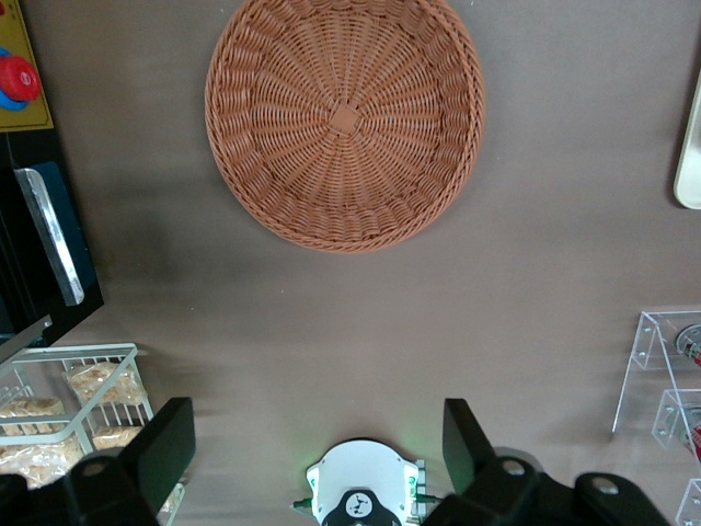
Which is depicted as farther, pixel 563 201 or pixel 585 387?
pixel 585 387

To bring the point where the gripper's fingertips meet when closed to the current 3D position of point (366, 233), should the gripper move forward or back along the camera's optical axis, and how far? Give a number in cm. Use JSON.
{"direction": "forward", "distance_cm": 34.1}

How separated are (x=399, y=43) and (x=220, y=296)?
392 mm

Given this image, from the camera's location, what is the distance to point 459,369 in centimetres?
63.2

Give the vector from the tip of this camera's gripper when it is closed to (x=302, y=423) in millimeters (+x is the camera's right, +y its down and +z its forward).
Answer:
(-70, 198, 522)

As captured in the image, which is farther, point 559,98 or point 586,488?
point 559,98

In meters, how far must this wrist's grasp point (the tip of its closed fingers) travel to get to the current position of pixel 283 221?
0.36

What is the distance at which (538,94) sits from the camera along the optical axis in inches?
18.70

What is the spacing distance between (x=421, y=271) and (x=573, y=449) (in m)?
0.41

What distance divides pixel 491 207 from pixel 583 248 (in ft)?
0.45

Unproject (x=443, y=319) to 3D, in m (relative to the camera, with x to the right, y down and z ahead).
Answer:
(0.126, 0.071, 0.598)

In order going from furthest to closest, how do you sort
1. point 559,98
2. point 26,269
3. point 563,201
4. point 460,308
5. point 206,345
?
point 206,345 > point 460,308 > point 563,201 > point 559,98 > point 26,269

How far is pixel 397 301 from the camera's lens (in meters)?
0.59

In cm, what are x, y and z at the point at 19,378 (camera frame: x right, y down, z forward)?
(-50.8, 16.7, 64.2)

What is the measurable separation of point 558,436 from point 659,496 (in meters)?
0.23

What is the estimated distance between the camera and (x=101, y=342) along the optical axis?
2.083 feet

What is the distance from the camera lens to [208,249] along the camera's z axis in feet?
1.86

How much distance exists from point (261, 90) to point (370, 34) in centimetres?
13.4

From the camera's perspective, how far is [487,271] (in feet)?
1.85

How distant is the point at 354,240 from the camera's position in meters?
0.50

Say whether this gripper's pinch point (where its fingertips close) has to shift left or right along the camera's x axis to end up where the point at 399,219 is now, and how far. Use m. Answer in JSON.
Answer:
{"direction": "right", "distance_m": 0.066}

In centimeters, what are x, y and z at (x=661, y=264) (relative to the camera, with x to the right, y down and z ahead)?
(40.3, -0.5, 55.3)

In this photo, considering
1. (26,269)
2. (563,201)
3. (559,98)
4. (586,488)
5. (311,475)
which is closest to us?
(586,488)

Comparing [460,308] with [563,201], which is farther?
[460,308]

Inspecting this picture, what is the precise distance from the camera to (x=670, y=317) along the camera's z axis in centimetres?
58.3

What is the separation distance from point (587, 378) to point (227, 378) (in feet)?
1.79

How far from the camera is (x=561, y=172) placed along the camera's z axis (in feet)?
1.67
